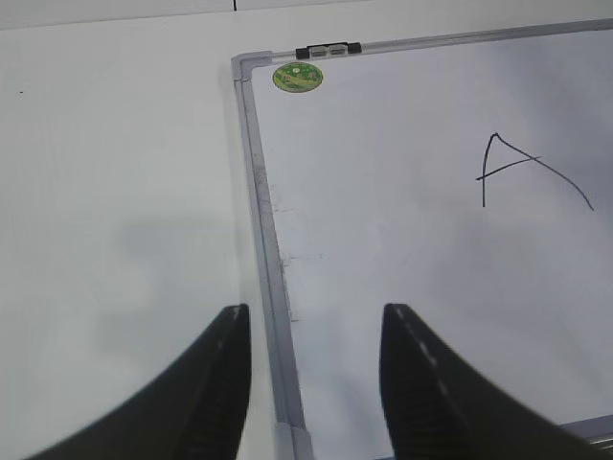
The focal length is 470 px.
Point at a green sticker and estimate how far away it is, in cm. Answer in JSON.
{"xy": [297, 77], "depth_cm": 52.0}
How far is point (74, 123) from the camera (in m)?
0.474
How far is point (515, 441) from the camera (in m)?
0.064
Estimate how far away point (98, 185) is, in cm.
42.0
